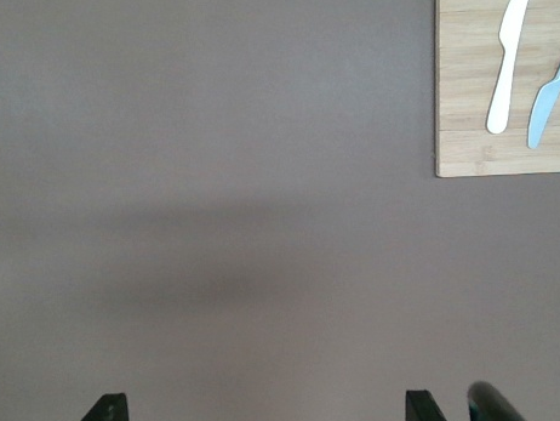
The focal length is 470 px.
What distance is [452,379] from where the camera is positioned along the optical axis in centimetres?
60.7

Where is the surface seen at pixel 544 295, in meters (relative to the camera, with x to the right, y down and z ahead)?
(0.340, 0.109, 0.583)

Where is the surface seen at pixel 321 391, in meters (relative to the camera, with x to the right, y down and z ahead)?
(0.056, 0.243, 0.619)

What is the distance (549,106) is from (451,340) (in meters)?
0.313

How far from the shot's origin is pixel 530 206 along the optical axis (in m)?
0.567

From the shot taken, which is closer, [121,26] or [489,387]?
[489,387]

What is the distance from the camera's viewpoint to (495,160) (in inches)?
21.93

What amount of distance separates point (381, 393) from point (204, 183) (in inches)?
14.24

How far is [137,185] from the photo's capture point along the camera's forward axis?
0.590m

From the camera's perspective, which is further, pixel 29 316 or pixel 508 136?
pixel 29 316

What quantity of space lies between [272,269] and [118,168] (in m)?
0.229

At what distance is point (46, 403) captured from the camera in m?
0.641

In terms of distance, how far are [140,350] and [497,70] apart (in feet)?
1.860

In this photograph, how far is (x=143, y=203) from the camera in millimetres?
593

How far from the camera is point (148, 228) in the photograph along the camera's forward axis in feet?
1.960

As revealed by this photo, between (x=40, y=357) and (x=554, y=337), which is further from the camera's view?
(x=40, y=357)

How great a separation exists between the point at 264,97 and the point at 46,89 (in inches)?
10.40

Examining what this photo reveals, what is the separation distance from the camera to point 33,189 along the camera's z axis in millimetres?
599

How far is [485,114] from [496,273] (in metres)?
0.199

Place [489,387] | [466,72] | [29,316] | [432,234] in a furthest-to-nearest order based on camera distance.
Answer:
[29,316], [432,234], [466,72], [489,387]

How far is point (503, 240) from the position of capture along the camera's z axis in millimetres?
575

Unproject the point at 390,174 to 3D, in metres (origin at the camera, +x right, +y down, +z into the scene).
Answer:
(0.136, -0.044, 0.571)

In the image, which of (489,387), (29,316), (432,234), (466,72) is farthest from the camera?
(29,316)
